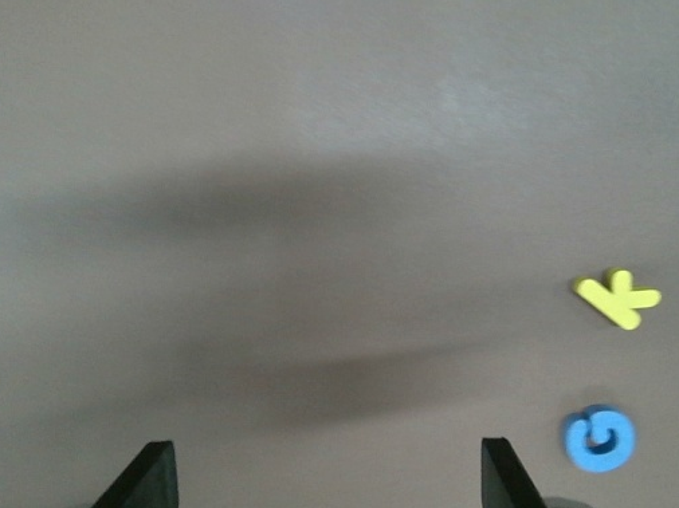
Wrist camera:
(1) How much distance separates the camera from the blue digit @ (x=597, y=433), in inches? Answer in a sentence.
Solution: The blue digit @ (x=597, y=433) has a depth from the camera of 9.5 inches.
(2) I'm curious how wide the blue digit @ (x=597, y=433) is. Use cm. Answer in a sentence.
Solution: The width across the blue digit @ (x=597, y=433) works out to 3.4 centimetres.
